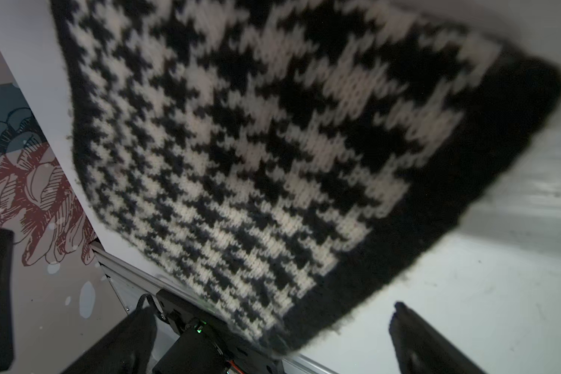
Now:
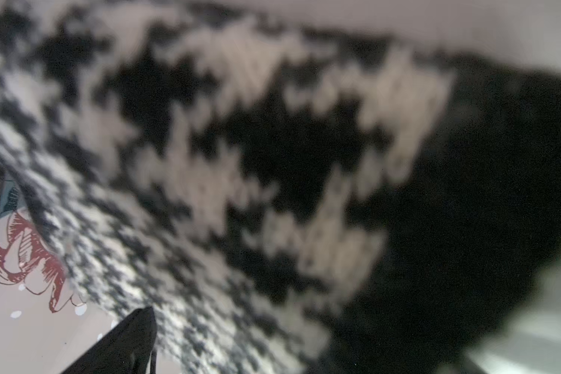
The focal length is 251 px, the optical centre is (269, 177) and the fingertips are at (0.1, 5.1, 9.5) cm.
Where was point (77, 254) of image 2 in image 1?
[126, 180]
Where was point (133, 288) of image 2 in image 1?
[188, 208]
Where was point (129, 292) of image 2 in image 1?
[180, 214]
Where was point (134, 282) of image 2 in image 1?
[193, 201]
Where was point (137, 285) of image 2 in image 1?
[195, 204]
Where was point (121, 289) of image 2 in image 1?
[170, 211]
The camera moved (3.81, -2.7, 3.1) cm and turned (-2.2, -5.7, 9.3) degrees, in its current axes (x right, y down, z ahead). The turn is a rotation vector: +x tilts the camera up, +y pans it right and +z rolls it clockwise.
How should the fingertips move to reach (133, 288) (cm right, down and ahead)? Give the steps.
Match in image 1: (188, 208)
Lens distortion: small
With the camera's turn undone = (188, 208) rotated by (2.2, 5.7, -9.3) degrees = (220, 208)
Parallax in x = 220 − 133 = 87 px
Pixels from centre = 220 − 269 = -49 px
Depth = (focal length × move right − pixels from centre × move ahead) / parallax = (251 × 3.81 − (-49) × 3.1) / 87 = (956.31 − (-151.9)) / 87 = 1108.21 / 87 = 12.7 cm
Right of the camera ≈ -6.8 cm
Down from the camera ≈ 5.3 cm
From the fingertips = (right, down, depth) − fingertips = (-6.8, 5.3, 12.7) − (0.1, 5.1, 9.5) = (-6.9, 0.2, 3.2) cm
If I closed now, would that point be between the fingertips? no
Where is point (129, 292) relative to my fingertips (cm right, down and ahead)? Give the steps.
Match in image 1: (180, 214)
Lens distortion: small
With the camera's turn undone = (180, 214) rotated by (2.2, 5.7, -9.3) degrees = (214, 215)
Parallax in x = 214 − 129 = 85 px
Pixels from centre = 214 − 269 = -55 px
Depth = (focal length × move right − pixels from centre × move ahead) / parallax = (251 × 3.81 − (-55) × 3.1) / 85 = (956.31 − (-170.5)) / 85 = 1126.81 / 85 = 13.3 cm
Right of the camera ≈ -7.4 cm
Down from the camera ≈ 5.7 cm
From the fingertips = (right, down, depth) − fingertips = (-7.4, 5.7, 13.3) − (0.1, 5.1, 9.5) = (-7.5, 0.6, 3.8) cm
If I closed now, would that point be between the fingertips? no
